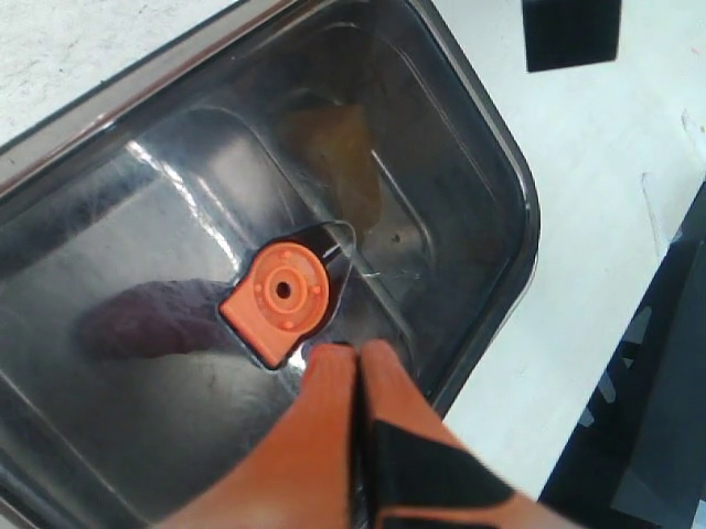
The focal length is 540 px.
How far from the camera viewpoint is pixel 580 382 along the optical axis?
1.164ft

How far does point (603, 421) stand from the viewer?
0.50 meters

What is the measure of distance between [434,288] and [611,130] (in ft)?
0.78

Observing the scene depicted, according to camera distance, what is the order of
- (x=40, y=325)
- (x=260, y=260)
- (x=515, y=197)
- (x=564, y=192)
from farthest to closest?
(x=564, y=192), (x=515, y=197), (x=40, y=325), (x=260, y=260)

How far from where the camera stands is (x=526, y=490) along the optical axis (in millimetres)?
314

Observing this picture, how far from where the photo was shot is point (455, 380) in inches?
8.38

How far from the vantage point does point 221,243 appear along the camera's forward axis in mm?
236

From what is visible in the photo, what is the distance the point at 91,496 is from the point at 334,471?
0.17 m

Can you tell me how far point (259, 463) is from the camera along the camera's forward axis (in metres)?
0.07

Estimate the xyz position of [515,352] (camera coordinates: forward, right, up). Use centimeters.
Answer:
(32.7, 9.8, -6.8)

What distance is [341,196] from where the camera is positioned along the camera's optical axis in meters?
0.27

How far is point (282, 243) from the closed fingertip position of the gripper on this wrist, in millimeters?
69

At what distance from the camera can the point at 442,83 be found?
24.8 cm

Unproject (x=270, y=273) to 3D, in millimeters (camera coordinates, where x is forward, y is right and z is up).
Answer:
(173, -26, -11)

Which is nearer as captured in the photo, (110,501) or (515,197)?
(110,501)

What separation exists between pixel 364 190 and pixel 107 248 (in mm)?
123

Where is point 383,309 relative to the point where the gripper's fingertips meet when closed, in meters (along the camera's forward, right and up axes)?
(0.154, 0.014, -0.003)

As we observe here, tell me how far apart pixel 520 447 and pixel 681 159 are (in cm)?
30.9

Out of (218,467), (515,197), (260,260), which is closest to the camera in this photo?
(260,260)

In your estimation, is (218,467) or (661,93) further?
(661,93)

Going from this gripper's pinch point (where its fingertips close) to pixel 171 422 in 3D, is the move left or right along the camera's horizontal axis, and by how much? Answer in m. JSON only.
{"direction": "left", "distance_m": 0.072}

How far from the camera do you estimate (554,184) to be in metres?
0.37

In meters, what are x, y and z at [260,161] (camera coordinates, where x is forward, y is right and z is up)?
(0.252, -0.042, 0.036)

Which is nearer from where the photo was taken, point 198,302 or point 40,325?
point 40,325

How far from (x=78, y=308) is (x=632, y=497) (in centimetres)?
49.3

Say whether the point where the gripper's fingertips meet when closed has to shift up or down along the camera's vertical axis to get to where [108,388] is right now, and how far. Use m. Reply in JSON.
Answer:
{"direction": "down", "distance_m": 0.024}

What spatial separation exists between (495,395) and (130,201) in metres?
0.22
